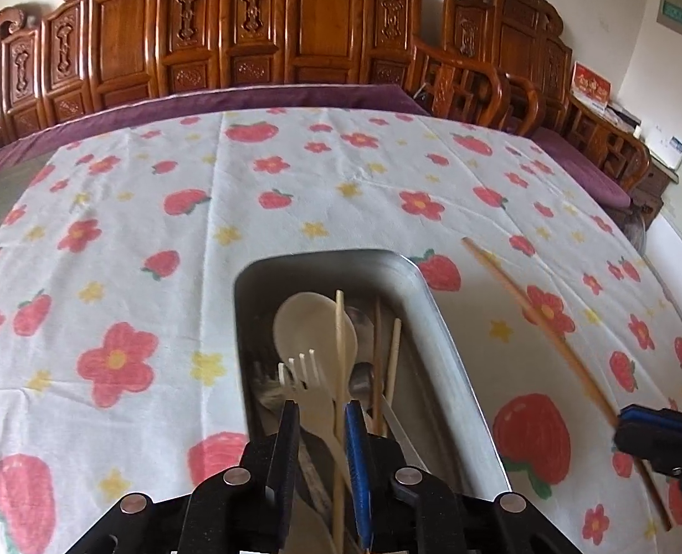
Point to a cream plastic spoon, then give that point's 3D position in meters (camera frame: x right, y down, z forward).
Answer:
(310, 327), at (-0.019, 0.030, 0.206)

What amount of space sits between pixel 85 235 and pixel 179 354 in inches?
8.02

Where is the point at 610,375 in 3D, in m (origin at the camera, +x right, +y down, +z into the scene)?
(0.275, 0.086, 0.253)

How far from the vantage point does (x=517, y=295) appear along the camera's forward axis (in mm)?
304

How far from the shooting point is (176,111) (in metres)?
0.819

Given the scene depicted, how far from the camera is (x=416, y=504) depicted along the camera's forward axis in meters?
0.063

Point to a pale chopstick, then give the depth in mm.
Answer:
(339, 393), 187 mm

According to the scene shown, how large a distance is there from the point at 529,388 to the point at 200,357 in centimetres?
25.4

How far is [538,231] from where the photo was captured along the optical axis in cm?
39.4

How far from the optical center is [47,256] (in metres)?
0.265

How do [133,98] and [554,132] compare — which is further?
[554,132]

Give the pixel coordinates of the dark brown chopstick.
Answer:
[568,360]

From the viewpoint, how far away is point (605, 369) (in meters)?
0.258

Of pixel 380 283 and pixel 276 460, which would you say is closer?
pixel 276 460

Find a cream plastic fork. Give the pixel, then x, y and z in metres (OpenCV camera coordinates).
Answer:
(310, 388), at (-0.016, 0.059, 0.176)

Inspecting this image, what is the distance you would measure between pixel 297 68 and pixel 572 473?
126.3 cm

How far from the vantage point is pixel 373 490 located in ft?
0.230

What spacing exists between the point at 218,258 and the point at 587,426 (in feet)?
1.162

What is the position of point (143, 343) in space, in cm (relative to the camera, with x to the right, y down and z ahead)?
(-14.5, 4.5, 21.7)

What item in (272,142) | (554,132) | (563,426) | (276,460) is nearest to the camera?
(276,460)

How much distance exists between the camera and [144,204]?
330 millimetres

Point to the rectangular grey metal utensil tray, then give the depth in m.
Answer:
[457, 360], 0.181 m
